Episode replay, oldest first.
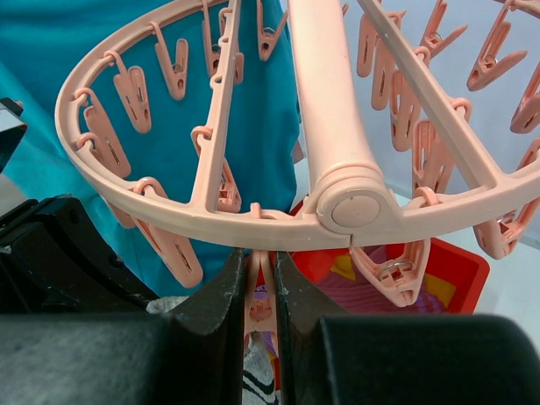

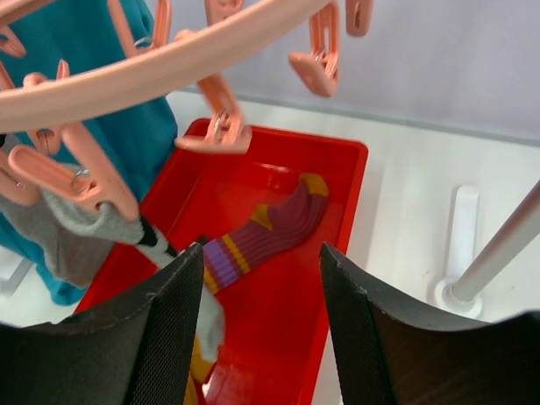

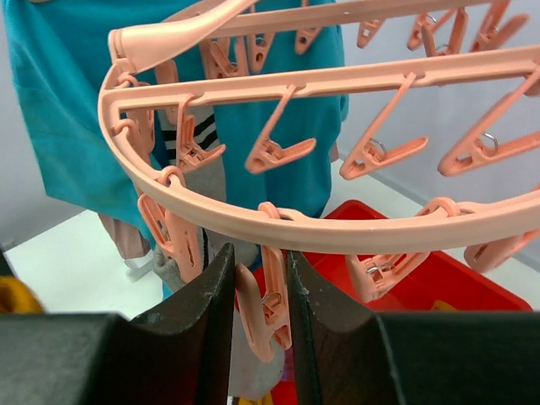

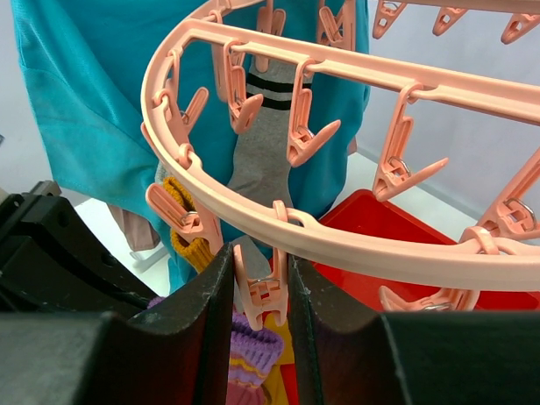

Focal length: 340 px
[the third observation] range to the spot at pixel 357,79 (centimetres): 19.2
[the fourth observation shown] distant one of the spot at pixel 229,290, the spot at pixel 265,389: spot at pixel 265,389
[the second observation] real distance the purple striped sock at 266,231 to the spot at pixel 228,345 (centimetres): 16.6
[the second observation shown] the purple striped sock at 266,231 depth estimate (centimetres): 51.0
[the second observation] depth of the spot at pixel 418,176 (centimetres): 56.3
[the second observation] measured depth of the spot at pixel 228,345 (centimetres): 43.2
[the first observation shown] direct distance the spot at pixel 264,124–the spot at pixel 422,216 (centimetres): 35.4
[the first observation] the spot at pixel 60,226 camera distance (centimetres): 16.5
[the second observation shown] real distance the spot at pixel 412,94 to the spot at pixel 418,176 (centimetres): 16.0
